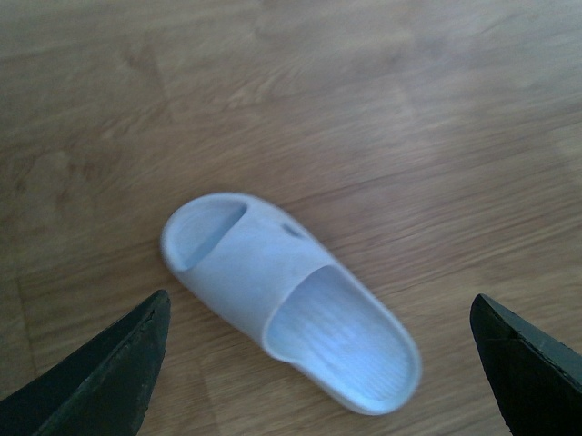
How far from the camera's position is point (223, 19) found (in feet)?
1.397

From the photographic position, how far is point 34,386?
0.064 m

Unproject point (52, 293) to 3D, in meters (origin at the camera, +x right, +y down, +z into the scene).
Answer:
(-0.212, 0.064, 0.319)

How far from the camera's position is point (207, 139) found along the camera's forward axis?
0.377m

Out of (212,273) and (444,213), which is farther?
(444,213)

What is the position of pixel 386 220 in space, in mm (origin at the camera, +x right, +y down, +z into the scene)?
(98, -2, 375)

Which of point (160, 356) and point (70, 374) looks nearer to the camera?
point (70, 374)

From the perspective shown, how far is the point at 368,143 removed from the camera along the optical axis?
40.0 cm

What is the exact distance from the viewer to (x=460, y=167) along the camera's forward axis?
1.335ft

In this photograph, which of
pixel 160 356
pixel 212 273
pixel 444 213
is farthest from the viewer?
pixel 444 213

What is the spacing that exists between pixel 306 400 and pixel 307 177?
211 mm

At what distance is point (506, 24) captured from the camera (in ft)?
1.601

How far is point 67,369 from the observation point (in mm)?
68

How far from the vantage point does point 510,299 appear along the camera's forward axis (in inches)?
14.26

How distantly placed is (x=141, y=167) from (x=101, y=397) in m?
0.324

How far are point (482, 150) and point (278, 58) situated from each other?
260 mm

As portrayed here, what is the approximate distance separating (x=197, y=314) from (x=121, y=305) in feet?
0.224

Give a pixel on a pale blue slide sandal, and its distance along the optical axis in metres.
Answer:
[246,255], 0.286 metres
